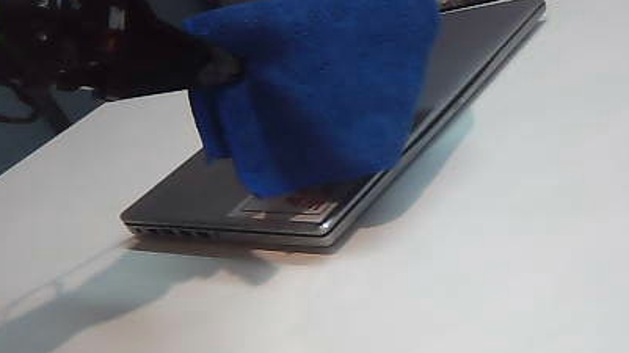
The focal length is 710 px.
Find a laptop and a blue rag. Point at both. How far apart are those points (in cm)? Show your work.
Laptop: pixel (198, 203), depth: about 52.7 cm
Blue rag: pixel (334, 50), depth: about 40.1 cm
Gap in the image plane: about 12.8 cm
Depth gap = 52.7 - 40.1 = 12.6 cm
Straight-line distance = sqrt(gap in the image plane^2 + depth gap^2) = sqrt(12.8^2 + 12.6^2) = 18.0 cm
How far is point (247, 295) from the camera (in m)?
0.43
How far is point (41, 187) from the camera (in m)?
0.81
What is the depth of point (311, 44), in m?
0.40
